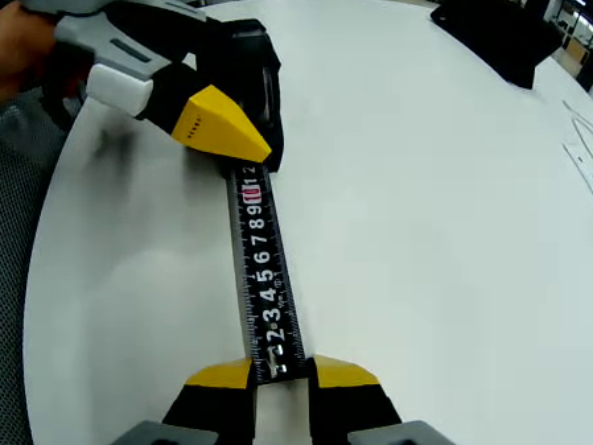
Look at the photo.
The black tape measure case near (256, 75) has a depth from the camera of 5 inches.
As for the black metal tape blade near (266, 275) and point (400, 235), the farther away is point (400, 235).
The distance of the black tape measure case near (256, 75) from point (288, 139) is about 3 inches.
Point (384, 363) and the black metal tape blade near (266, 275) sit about 3 inches from each other.
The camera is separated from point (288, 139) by 8 inches.
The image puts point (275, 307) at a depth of 5 inches.
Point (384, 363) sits 5 inches from the camera.
